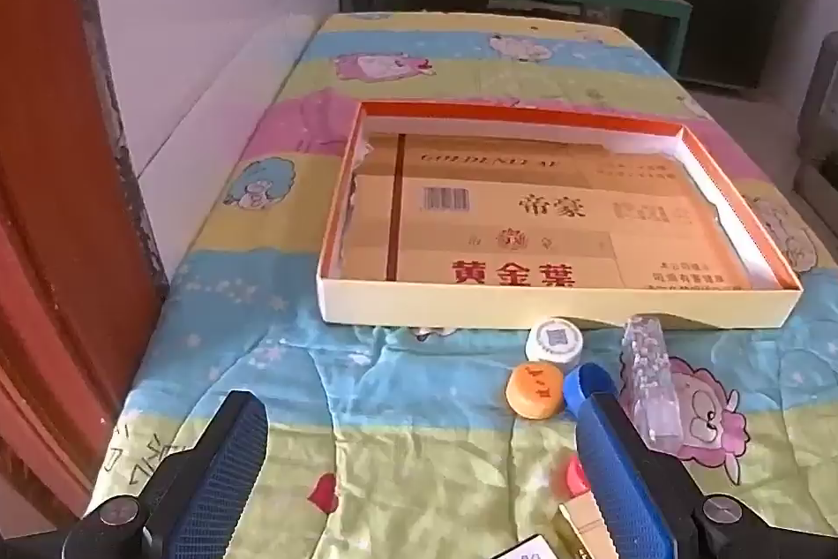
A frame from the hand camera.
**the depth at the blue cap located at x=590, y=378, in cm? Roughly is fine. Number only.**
25

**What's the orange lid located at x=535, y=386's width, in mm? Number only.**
28

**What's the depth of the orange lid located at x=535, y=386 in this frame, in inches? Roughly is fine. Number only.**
10

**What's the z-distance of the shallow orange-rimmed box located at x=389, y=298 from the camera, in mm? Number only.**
286

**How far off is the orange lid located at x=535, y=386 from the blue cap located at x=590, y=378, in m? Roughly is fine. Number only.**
0.03

